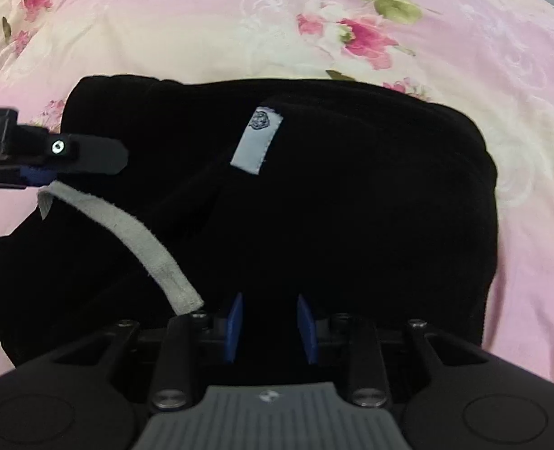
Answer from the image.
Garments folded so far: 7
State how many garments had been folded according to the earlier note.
The earlier note said 7 garments had been folded.

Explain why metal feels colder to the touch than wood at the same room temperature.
Metal conducts heat away from your skin faster than wood does.

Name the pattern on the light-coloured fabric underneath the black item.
Pink flowers with green leaves

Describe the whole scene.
A black cloth item, with a small light label and a pale grey strip on it, is spread over pink and white floral fabric. The dark jaws of a gripper reach in from the bottom edge, and another dark object with a rounded end pokes in from the left.

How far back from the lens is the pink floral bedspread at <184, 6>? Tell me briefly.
13.0 inches, roughly.

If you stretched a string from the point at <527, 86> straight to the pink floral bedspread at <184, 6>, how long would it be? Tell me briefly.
Just about 15.6 inches.

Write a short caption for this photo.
A black cloth item with a grey strip lies on a pale floral sheet in front of a gripper.

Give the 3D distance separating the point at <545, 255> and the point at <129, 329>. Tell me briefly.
They're about 11.1 inches apart.

